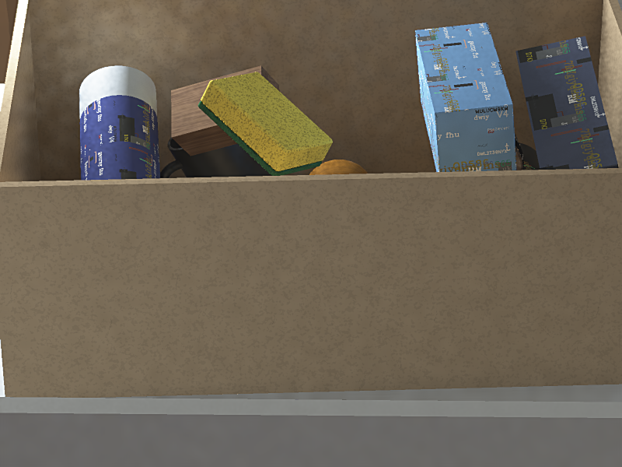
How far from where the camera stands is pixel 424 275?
2049 millimetres

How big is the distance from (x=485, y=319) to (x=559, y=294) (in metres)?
0.070

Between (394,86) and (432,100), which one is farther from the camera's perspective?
(394,86)

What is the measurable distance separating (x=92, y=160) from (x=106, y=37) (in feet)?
0.648

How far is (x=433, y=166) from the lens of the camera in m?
2.440

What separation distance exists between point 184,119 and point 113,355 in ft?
0.904

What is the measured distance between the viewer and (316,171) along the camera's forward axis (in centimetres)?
232.5

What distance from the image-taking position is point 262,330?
207.1 cm

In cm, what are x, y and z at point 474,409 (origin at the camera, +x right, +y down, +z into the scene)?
(11.6, 12.5, 164.6)

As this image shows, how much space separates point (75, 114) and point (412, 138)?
1.153 feet

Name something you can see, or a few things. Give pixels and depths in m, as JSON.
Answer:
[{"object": "sponge", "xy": [265, 124], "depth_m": 2.119}]

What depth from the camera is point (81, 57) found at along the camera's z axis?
92.96 inches

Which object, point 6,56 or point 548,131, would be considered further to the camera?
point 6,56

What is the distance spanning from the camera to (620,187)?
201.2 cm

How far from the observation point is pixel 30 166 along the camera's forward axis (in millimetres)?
2311

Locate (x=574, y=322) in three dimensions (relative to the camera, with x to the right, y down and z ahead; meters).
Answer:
(0.237, 0.080, 2.080)

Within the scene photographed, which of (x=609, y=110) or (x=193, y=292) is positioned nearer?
(x=193, y=292)

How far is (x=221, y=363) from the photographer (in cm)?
208.7
